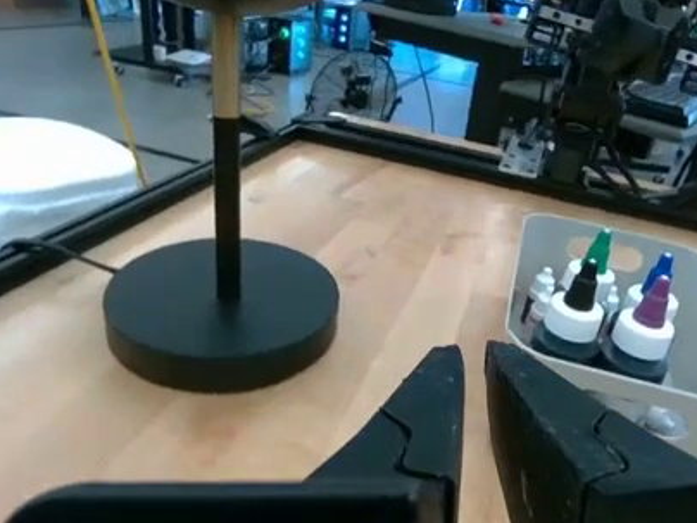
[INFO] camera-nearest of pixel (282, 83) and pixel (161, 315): Pixel (161, 315)
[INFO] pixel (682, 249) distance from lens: 388mm
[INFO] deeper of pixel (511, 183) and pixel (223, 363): Pixel (511, 183)
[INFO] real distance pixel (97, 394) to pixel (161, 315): 56mm
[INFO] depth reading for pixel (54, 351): 365mm
